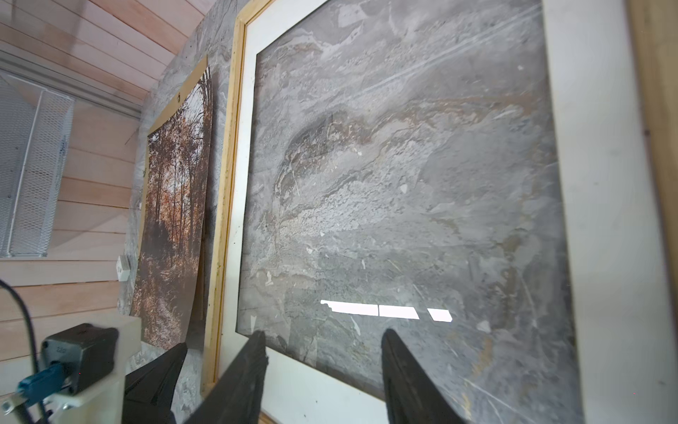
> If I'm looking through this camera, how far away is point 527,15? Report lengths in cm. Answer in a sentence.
It's roughly 13.1 cm from the lens.
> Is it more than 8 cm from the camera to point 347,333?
yes
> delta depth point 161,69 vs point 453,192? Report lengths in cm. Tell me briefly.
By about 42.6 cm.
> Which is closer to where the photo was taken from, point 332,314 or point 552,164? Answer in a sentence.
Pretty sure it's point 552,164.
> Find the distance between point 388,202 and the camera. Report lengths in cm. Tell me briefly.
Maybe 16.9 cm.
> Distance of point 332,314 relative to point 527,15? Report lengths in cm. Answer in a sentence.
I get 21.5 cm.
